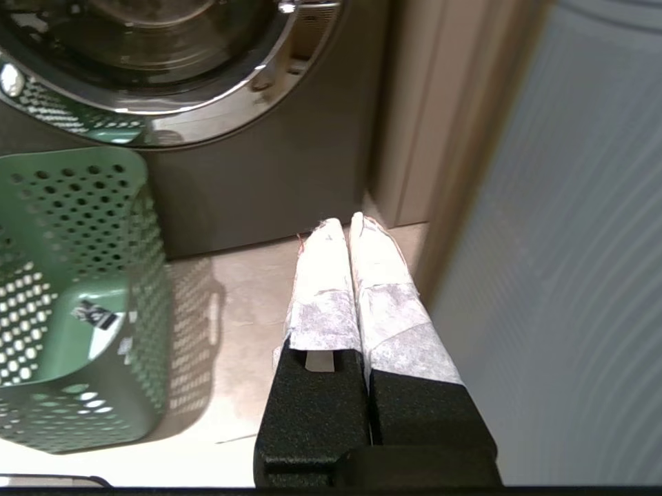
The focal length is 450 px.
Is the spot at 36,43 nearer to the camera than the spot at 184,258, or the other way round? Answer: spot at 36,43
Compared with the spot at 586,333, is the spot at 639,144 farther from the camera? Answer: No
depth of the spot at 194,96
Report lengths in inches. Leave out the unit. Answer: 24.7
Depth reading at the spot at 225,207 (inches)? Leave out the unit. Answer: 31.6
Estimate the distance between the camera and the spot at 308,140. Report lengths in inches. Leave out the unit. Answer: 29.5
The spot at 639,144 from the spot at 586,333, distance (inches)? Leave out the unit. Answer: 5.4
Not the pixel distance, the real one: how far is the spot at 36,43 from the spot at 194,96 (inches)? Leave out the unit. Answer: 7.8
